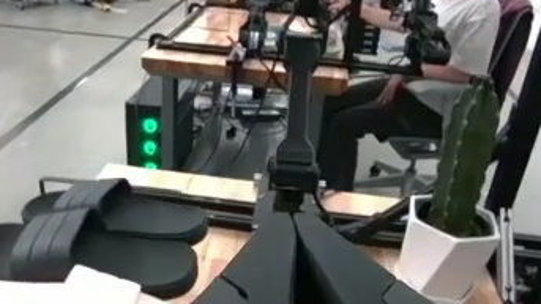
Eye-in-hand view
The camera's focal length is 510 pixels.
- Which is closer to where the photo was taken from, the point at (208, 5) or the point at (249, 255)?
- the point at (249, 255)
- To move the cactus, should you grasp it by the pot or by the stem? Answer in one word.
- Pot
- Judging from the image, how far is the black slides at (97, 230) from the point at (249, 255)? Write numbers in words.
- fifty-eight centimetres
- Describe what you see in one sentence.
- Black robot equipment stands over a wooden table holding a pair of black sandals and a cactus in a white pot, with a seated person and another workbench behind it.
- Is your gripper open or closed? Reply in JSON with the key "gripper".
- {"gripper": "closed"}
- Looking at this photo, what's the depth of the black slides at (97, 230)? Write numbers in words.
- sixty-two centimetres
